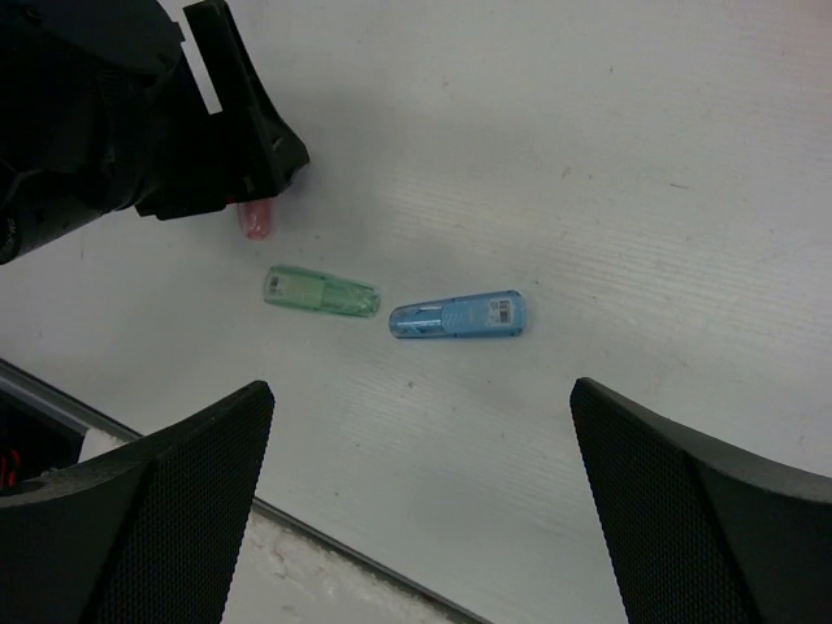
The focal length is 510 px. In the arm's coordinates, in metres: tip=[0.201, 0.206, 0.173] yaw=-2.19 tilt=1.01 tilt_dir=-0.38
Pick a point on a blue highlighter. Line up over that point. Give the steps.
Blue highlighter: pixel (458, 316)
Where the gripper would land: (523, 375)
Error right in the picture ≈ -0.036 m
Error up in the picture ≈ 0.035 m
Picture right, in the arm's axes = (cos(yaw), sin(yaw)) = (cos(-2.19), sin(-2.19)) = (-0.580, -0.814)
Picture up, in the arm's axes = (-sin(yaw), cos(yaw)) = (0.814, -0.580)
Move = error right · picture right + error up · picture up = -0.036 · (-0.580, -0.814) + 0.035 · (0.814, -0.580) = (0.049, 0.009) m
New position = tip + move = (0.201, 0.206) + (0.049, 0.009) = (0.250, 0.215) m
Length of the move = √(0.049² + 0.009²) = 0.050 m
Lined up before the move (within 0.02 m)? 0.050 ≥ 0.02, so no
